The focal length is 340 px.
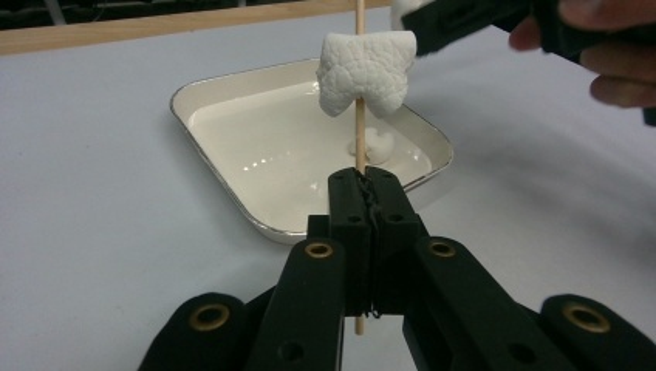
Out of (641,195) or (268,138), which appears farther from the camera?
(641,195)

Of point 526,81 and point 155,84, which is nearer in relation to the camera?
point 155,84

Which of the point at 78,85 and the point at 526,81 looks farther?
the point at 526,81

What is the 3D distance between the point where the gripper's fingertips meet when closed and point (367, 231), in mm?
36

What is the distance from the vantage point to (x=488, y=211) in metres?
0.216

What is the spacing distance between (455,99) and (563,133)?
0.099 m

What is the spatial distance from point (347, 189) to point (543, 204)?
195 millimetres

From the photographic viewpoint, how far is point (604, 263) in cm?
20.0

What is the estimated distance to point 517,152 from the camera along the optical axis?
267 mm

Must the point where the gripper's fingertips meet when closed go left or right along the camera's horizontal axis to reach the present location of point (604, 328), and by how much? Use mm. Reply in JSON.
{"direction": "right", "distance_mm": 35}

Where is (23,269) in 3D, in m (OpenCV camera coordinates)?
(-0.135, 0.037, 0.147)

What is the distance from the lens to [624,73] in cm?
17.0

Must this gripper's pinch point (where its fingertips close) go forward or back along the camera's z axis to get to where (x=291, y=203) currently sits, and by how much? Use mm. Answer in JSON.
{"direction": "forward", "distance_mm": 81}

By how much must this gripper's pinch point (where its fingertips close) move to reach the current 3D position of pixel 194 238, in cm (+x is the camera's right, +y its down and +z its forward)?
(-7.8, 2.0, 5.7)

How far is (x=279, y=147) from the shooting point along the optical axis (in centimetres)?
22.6

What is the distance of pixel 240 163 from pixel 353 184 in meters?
0.130

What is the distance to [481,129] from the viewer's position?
0.284 m

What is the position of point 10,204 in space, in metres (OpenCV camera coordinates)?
(-0.161, 0.010, 0.168)

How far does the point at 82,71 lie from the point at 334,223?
278 mm

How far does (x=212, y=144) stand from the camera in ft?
0.718

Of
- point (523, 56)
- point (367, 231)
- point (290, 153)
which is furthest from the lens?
point (523, 56)

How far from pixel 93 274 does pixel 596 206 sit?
309mm

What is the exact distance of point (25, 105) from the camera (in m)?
0.221

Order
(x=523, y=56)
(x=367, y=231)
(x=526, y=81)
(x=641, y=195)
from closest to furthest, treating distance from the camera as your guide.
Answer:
(x=367, y=231), (x=641, y=195), (x=526, y=81), (x=523, y=56)

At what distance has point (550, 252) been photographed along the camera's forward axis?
19.9 cm

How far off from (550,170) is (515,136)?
0.042m

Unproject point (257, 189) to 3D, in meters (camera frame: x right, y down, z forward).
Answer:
(-0.042, 0.002, 0.198)
